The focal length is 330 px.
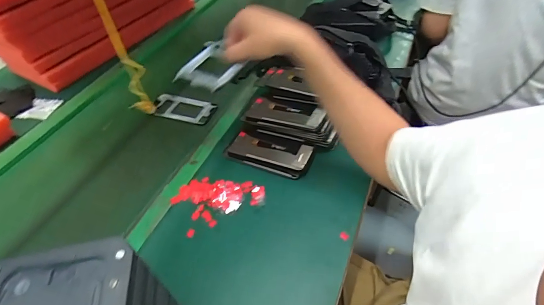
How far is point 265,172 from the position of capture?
0.615m

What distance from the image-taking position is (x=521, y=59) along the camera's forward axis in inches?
32.96

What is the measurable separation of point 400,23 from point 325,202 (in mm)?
659

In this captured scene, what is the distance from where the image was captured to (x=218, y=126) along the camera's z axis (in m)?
0.725

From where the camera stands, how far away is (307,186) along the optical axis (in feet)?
1.898

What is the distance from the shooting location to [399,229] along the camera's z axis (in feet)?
4.342

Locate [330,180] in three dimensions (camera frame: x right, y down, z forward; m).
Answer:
(0.102, 0.049, 0.580)

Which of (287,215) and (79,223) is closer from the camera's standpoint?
(287,215)

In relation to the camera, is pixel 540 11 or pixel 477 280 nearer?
pixel 477 280

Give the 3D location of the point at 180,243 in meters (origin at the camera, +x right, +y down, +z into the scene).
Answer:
(-0.148, 0.147, 0.537)

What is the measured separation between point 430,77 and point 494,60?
159 millimetres

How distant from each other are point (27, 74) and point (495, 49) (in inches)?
46.55

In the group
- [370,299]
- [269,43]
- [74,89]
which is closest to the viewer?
[269,43]

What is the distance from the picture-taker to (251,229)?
545 millimetres

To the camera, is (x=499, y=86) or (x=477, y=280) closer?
(x=477, y=280)

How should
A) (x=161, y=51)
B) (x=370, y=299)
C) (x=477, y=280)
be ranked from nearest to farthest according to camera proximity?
(x=477, y=280)
(x=370, y=299)
(x=161, y=51)

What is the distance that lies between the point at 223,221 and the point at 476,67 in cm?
77.2

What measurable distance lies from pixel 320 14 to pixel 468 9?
36.2cm

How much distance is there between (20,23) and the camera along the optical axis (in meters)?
0.721

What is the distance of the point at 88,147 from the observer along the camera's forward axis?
764 mm

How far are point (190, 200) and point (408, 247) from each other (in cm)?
100.9

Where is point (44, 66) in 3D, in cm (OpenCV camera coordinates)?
(-55.0, -20.8, 80.2)

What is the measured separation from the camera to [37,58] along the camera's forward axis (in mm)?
793
